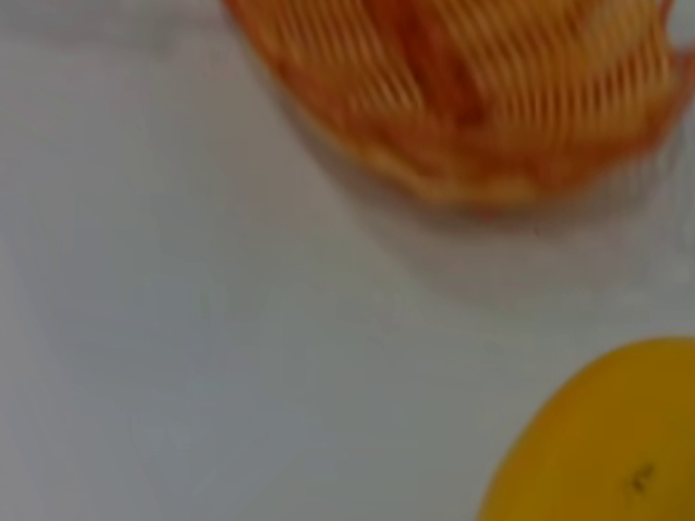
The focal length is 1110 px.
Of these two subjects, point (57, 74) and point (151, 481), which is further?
point (57, 74)

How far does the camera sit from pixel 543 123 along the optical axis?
30.1 cm

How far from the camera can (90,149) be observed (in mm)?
310

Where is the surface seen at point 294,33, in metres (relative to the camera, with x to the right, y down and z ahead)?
(-0.015, -0.066, 0.323)

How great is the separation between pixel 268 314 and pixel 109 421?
4.7 centimetres

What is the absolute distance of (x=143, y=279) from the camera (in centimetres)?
28.5

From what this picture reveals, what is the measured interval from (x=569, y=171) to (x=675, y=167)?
2.28 inches

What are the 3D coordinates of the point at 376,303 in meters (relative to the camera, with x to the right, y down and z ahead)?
(0.007, 0.011, 0.281)

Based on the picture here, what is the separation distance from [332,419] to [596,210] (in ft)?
0.307

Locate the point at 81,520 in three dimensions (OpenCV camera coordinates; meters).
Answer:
(-0.059, 0.058, 0.247)

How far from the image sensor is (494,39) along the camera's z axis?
0.323 meters

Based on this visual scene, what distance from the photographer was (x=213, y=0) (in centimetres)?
34.6

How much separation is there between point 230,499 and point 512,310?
0.085m

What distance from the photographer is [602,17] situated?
0.311 metres

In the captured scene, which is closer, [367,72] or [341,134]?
[341,134]

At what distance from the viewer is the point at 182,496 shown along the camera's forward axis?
0.821 ft

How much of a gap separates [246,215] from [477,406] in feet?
0.267

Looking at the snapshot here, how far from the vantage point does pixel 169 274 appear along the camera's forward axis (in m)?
0.286

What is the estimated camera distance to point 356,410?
26.4 cm

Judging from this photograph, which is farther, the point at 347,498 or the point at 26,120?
the point at 26,120
